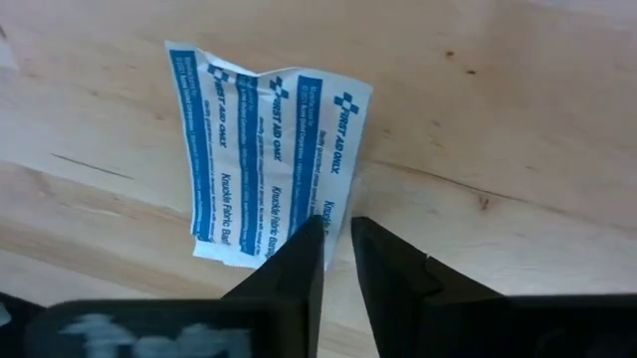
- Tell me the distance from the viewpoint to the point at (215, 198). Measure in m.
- ~0.120 meters
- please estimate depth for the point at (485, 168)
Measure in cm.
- ~9.4 centimeters
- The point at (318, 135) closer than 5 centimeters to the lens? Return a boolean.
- false
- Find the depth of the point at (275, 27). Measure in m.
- ~0.085 meters
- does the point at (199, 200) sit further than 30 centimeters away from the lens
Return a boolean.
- false
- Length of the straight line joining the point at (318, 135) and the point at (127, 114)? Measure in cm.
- ~6.4 centimeters
